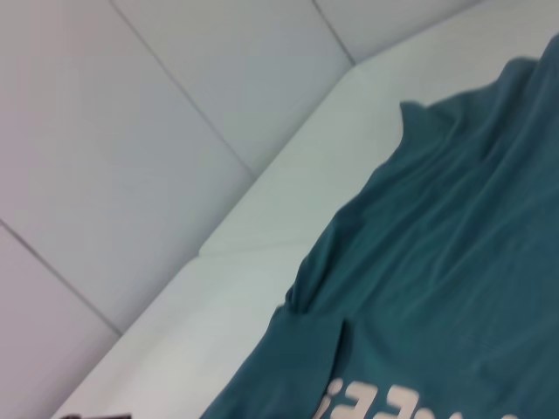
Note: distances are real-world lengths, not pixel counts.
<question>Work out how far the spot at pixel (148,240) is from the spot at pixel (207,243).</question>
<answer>Just about 10.3 cm.</answer>
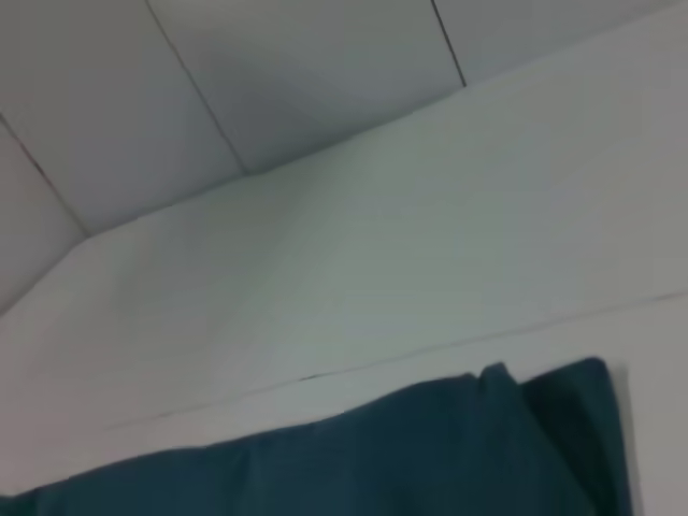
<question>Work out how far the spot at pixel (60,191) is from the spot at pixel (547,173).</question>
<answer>Just about 93.8 cm.</answer>
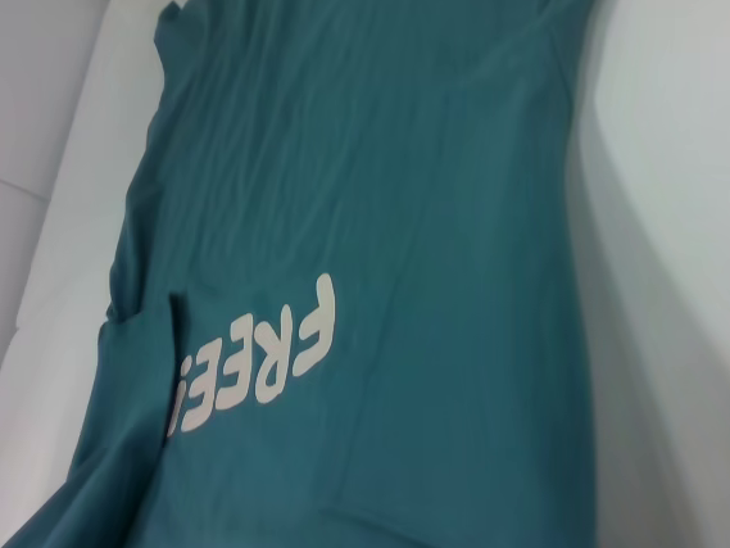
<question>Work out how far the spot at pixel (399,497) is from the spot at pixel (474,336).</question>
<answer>Just about 6.8 cm.</answer>
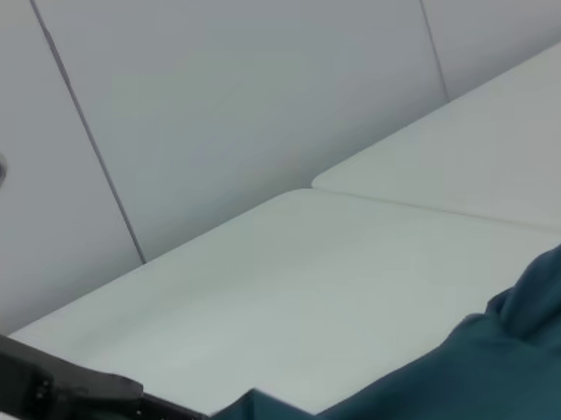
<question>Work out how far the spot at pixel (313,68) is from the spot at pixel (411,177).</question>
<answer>Just about 19.3 cm.</answer>
